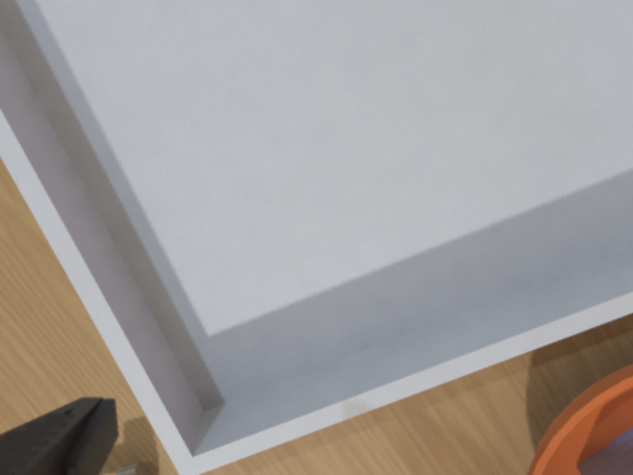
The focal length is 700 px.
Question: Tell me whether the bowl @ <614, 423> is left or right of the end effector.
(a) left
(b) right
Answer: b

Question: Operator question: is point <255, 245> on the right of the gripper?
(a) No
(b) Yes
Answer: a

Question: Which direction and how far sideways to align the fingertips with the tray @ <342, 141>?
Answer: 6 mm left

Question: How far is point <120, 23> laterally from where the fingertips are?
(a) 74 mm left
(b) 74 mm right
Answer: a

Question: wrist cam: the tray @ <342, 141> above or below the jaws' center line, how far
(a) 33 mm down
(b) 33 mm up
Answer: b

